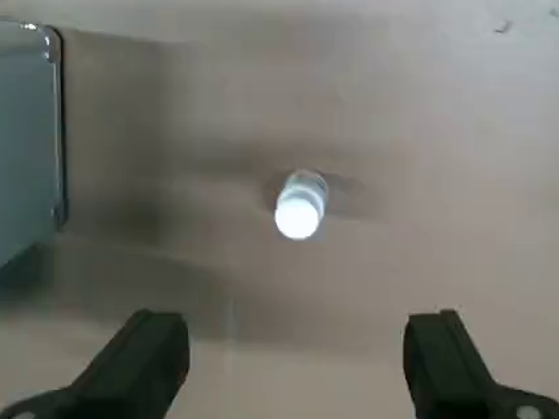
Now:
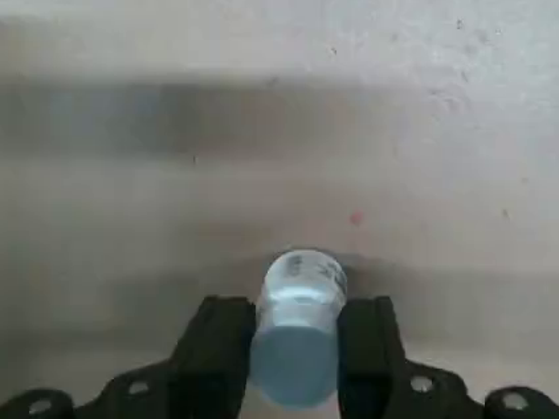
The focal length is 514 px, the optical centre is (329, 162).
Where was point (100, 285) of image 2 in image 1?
[200, 178]
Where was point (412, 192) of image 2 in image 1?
[360, 141]
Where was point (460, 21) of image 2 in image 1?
[388, 57]
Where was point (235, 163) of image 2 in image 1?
[271, 121]
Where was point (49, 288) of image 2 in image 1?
[175, 178]
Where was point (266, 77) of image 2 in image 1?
[289, 79]
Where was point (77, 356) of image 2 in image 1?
[187, 213]
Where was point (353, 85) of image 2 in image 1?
[332, 86]
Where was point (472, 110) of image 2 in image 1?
[392, 102]
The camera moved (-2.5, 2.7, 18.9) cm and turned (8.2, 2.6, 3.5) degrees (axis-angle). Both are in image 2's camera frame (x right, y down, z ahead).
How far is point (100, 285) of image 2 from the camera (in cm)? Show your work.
Same point in image 1: (200, 178)
Lens distortion: small
Corrected for the turn = (200, 178) rotated by (-8.2, -2.6, -3.5) degrees = (176, 262)
Shift in x = 176 - 100 = 76 px
Pixels from centre = 176 - 329 = -153 px
Depth = (focal length · move right - pixels from centre · move ahead) / shift = (514 · (-2.5) - (-153) · 18.9) / 76 = (-1285 - (-2891.7)) / 76 = 1606.7 / 76 = 21.1 cm
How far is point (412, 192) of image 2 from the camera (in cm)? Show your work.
Same point in image 1: (360, 141)
Lens distortion: small
Corrected for the turn = (360, 141) rotated by (-8.2, -2.6, -3.5) degrees = (338, 214)
Shift in x = 338 - 412 = -74 px
Pixels from centre = 338 - 329 = 9 px
Depth = (focal length · move right - pixels from centre · move ahead) / shift = (514 · (-2.5) - 9 · 18.9) / (-74) = (-1285 - 170.1) / (-74) = -1455.1 / (-74) = 19.7 cm
